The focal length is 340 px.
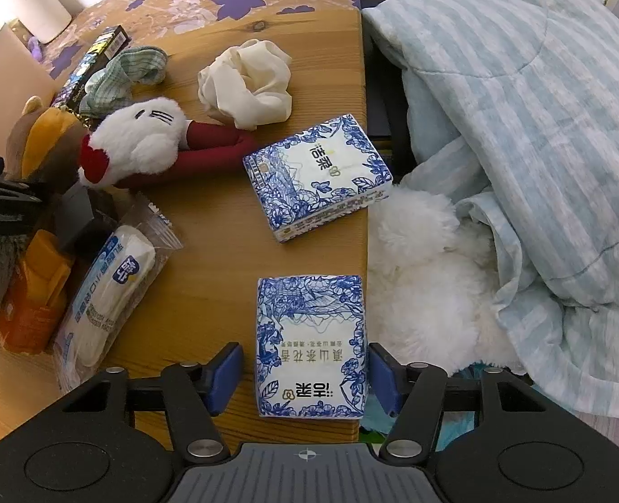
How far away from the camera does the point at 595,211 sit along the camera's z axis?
5.32 inches

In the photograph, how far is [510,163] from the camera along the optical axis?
16.9 cm

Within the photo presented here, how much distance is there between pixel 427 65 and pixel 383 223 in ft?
0.383

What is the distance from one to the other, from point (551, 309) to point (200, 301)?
0.219m

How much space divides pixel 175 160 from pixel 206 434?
13.5cm

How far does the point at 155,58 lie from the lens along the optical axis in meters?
0.183

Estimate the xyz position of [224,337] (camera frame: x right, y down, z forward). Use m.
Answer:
(-0.040, 0.040, 0.149)

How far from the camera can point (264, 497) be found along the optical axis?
0.042 metres

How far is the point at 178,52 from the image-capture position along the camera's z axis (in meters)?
0.207

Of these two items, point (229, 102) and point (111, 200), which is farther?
point (111, 200)

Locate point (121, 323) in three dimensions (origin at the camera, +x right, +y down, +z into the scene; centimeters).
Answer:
(-10.2, 3.7, 15.7)

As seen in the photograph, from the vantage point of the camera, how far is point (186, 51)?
20.6 centimetres

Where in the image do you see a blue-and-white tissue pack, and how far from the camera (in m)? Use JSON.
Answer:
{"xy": [310, 344], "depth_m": 0.117}

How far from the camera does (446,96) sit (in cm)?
19.2

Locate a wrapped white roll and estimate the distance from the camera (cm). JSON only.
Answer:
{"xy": [105, 290], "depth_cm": 14.8}

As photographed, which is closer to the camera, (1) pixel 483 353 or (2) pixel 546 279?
(2) pixel 546 279

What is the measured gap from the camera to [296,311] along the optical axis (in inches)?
4.81

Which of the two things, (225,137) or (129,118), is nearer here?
(129,118)

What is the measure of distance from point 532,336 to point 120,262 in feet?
0.819

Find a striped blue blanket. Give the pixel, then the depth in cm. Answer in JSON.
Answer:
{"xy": [534, 137], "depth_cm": 15.7}
